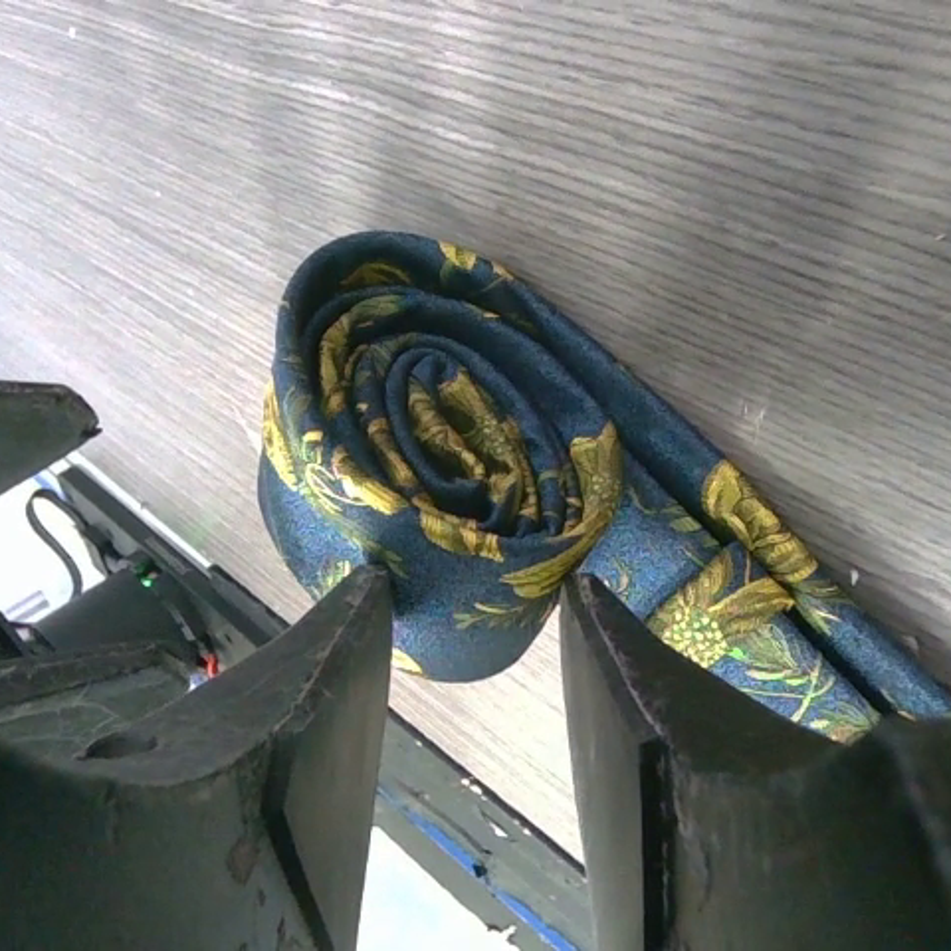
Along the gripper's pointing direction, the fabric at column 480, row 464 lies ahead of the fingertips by 1.6 centimetres.
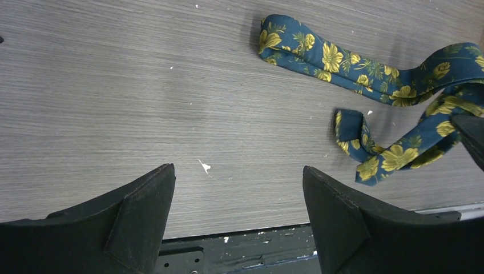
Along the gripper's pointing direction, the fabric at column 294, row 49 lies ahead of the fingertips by 18.2 centimetres.
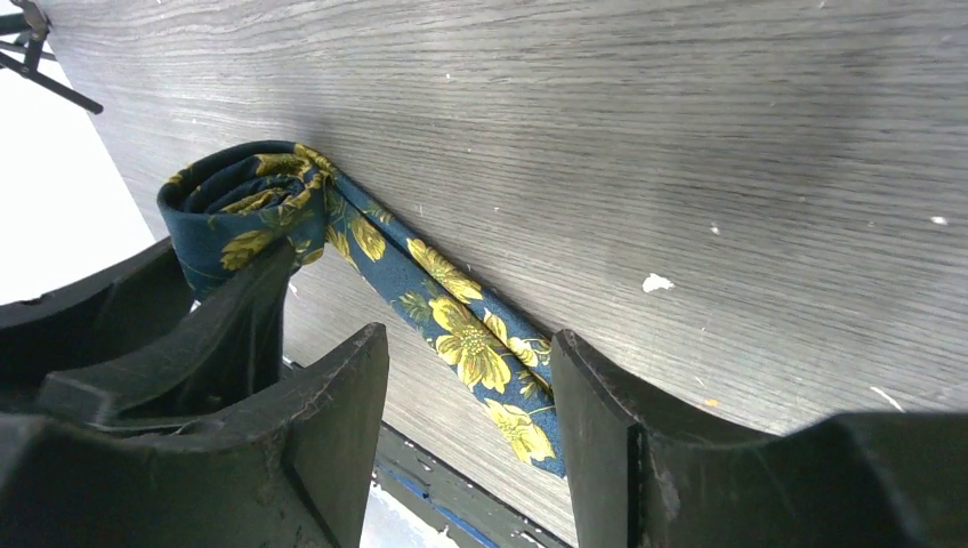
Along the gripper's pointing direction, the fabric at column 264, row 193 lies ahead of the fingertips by 9.2 centimetres.
